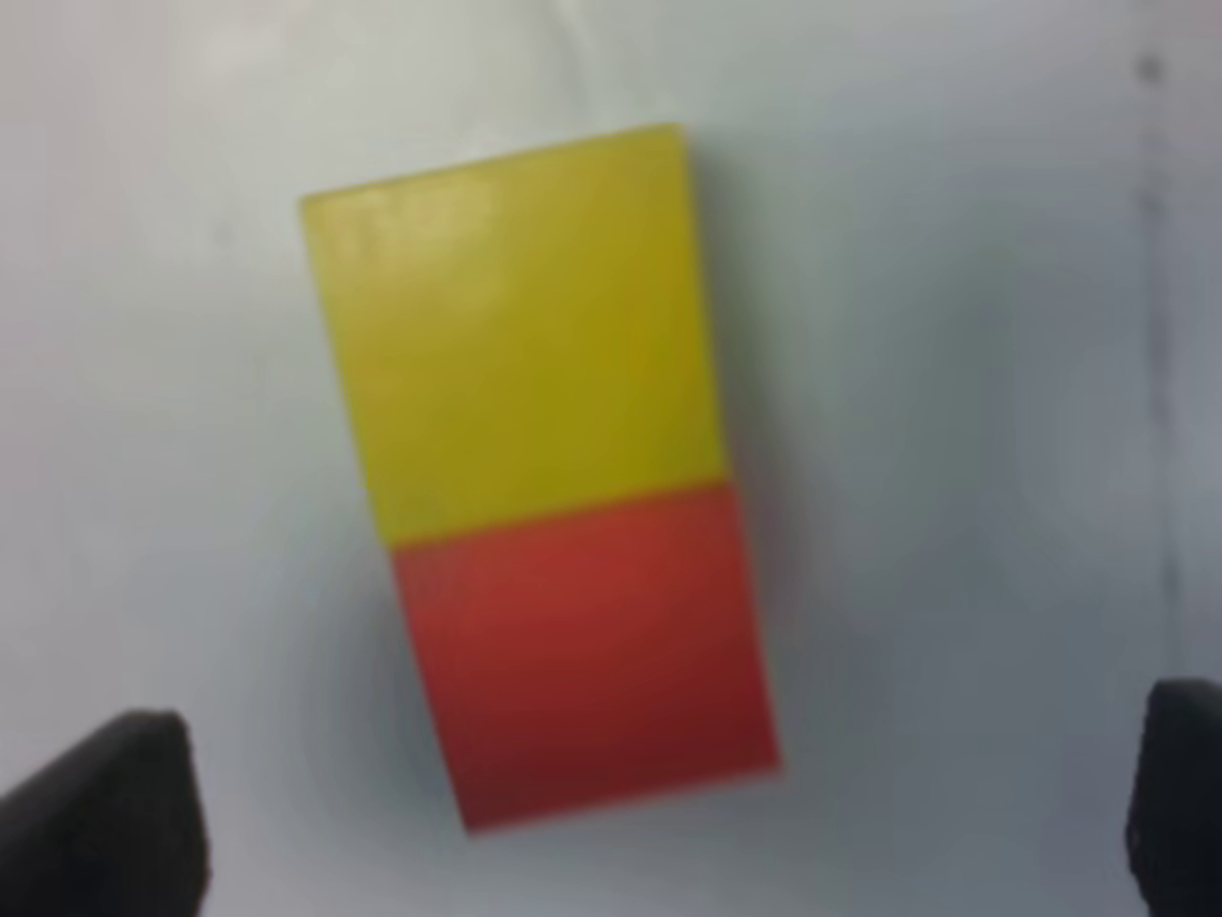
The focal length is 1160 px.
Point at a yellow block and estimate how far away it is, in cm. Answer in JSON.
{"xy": [579, 400], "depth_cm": 12.9}
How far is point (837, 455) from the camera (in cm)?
15.1
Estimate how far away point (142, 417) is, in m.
0.144
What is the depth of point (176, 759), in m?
0.114
